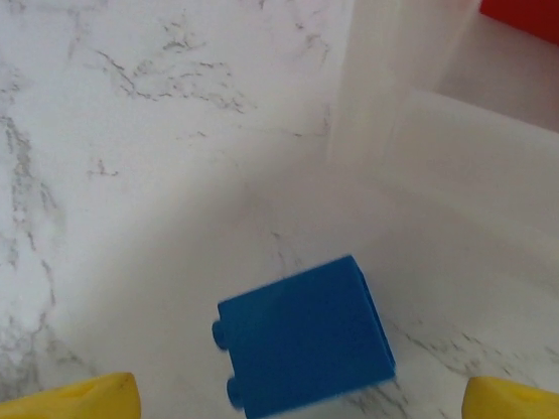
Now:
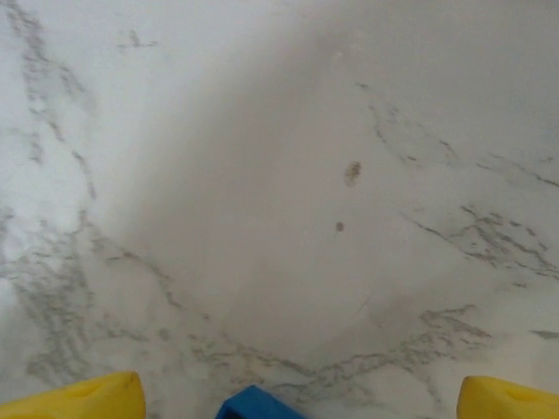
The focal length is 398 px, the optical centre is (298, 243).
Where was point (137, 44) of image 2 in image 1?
[102, 172]
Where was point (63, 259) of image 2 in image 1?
[23, 354]
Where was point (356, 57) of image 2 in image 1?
[273, 208]
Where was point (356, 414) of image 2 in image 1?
out of view
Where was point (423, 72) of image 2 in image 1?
[325, 228]
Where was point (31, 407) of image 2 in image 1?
on the gripper
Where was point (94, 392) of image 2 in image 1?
on the gripper
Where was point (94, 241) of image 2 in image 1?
[49, 342]
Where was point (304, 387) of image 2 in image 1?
out of view
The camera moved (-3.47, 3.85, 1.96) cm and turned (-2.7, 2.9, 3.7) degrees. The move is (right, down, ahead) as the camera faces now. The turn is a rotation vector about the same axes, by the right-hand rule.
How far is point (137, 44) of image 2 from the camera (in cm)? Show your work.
In image 1: (102, 172)
Lens distortion: small
With the camera's turn undone = (102, 172) rotated by (2.7, -2.9, -3.7) degrees = (69, 164)
Disparity in y = 164 − 44 = 120 px
Pixels from centre = 164 − 243 = -79 px
Depth = (focal length × move down − pixels from centre × move ahead) ÷ disparity = (398 × 3.85 − (-79) × 1.96) ÷ 120 = (1532.3 − (-154.84)) ÷ 120 = 1687.14 ÷ 120 = 14.1 cm
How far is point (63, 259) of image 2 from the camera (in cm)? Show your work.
In image 1: (23, 354)
Lens distortion: small
With the camera's turn undone = (23, 354) rotated by (2.7, -2.9, -3.7) degrees = (4, 356)
Disparity in y = 356 − 259 = 97 px
Pixels from centre = 356 − 243 = 113 px
Depth = (focal length × move down − pixels from centre × move ahead) ÷ disparity = (398 × 3.85 − 113 × 1.96) ÷ 97 = (1532.3 − 221.48) ÷ 97 = 1310.82 ÷ 97 = 13.5 cm
